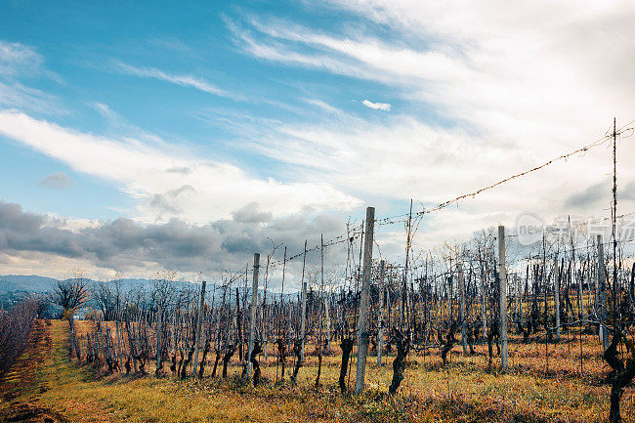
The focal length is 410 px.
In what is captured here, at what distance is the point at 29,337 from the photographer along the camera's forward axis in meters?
62.8

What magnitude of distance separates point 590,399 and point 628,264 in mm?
34944

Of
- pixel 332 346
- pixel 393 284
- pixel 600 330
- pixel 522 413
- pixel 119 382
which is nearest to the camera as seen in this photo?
pixel 522 413

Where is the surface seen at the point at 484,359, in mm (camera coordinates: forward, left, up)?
(19561, -8189, -7315)

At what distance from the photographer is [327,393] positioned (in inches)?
487

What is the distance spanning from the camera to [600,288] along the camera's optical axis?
21149 millimetres

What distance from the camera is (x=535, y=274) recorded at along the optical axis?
35.1 metres

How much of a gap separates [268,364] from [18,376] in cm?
2180

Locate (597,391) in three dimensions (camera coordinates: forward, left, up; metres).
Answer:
(10.83, -7.78, -5.00)

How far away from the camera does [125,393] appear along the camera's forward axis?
18.1 metres

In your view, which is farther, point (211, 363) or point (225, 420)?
point (211, 363)

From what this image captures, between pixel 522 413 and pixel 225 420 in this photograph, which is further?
pixel 225 420

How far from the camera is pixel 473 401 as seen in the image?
983cm

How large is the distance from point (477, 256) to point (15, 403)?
1045 inches

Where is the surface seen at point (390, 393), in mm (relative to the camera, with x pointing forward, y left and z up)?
(11162, -2028, -5052)

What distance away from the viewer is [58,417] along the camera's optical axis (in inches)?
535

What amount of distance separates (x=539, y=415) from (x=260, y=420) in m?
6.50

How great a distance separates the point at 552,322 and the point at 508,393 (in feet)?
80.1

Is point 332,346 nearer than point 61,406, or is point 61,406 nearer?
point 61,406

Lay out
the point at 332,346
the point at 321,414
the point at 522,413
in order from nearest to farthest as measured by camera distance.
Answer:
1. the point at 522,413
2. the point at 321,414
3. the point at 332,346

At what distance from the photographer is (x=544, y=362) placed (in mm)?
16662

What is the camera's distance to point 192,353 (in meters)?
22.6

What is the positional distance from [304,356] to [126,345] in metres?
38.8
